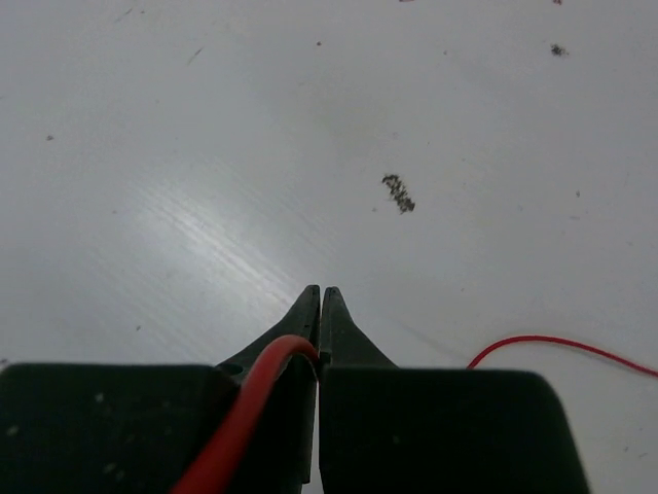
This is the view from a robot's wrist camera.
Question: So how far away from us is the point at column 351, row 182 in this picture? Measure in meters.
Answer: ~0.262m

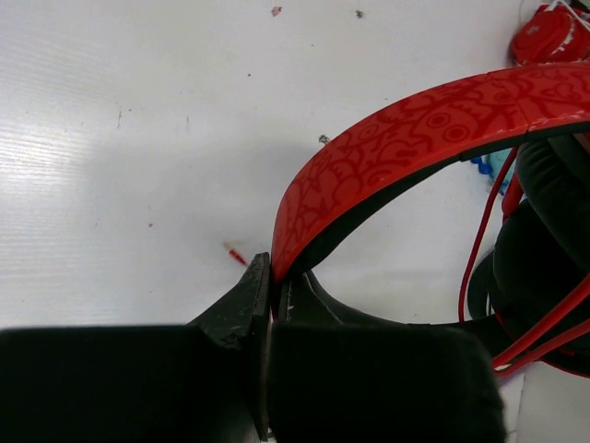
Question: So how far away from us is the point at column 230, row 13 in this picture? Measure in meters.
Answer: ~0.379m

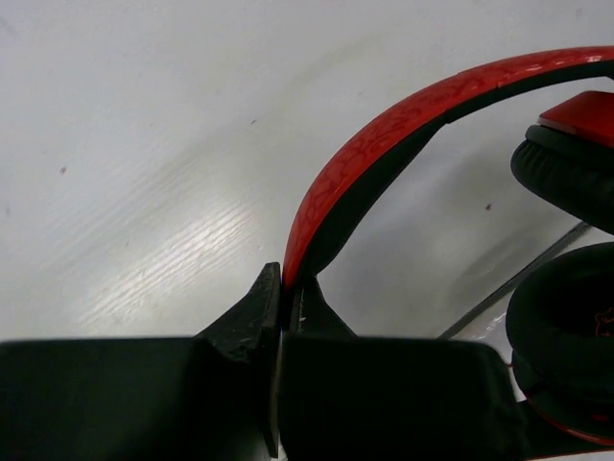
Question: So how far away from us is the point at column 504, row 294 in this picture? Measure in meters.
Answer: ~0.297m

